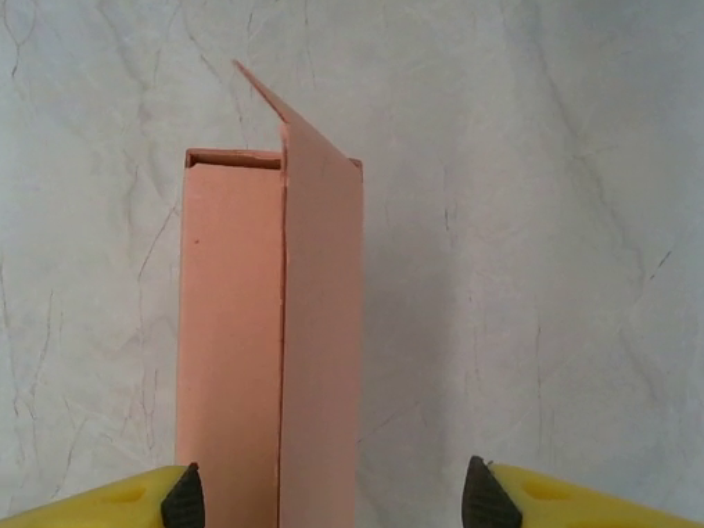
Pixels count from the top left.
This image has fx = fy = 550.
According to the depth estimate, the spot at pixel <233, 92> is 22.1 cm from the camera.
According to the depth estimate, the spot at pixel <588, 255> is 26.0 cm from the camera.
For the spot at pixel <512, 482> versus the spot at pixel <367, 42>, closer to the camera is the spot at pixel <512, 482>.
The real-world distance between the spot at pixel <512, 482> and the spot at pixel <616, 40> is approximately 25.5 cm.
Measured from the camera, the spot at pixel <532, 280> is 25.2 cm away.
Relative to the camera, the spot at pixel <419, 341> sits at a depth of 23.7 cm.
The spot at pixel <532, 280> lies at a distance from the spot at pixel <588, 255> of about 3.2 cm.
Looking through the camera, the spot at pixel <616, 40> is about 26.8 cm away.
